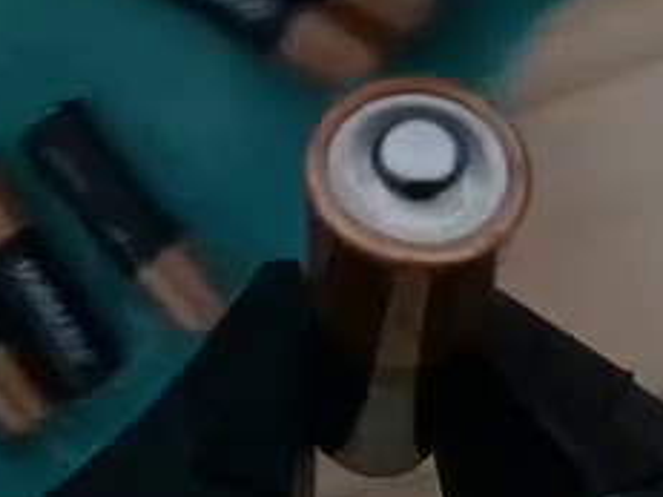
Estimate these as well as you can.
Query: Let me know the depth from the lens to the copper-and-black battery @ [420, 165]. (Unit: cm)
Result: 6.6
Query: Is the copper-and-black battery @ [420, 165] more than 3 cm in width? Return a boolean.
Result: false
